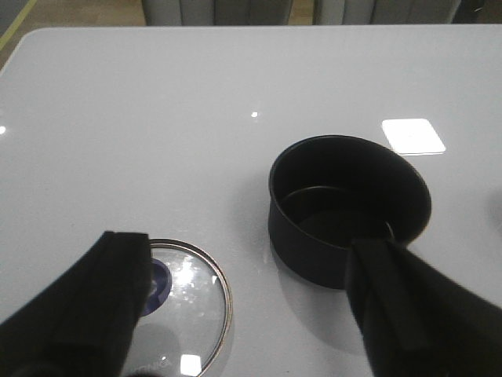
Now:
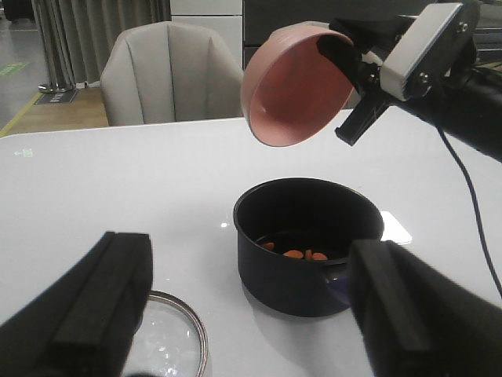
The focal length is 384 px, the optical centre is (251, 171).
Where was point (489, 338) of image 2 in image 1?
on the gripper
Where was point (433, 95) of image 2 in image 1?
out of view
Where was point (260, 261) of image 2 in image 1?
[291, 234]
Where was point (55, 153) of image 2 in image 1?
[84, 60]
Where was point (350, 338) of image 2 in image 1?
hidden
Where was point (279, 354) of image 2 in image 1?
[300, 323]
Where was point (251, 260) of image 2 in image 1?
[282, 229]
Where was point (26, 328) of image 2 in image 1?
on the gripper
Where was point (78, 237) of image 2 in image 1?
[109, 168]
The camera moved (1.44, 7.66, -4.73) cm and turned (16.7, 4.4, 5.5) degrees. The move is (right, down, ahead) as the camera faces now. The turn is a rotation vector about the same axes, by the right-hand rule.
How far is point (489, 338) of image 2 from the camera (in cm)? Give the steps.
Same point in image 1: it moves with the camera, so can't triangulate
Depth by eye ~ 6.5 cm
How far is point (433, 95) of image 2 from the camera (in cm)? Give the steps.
Same point in image 1: out of view, so can't triangulate
Depth by eye ~ 32.0 cm
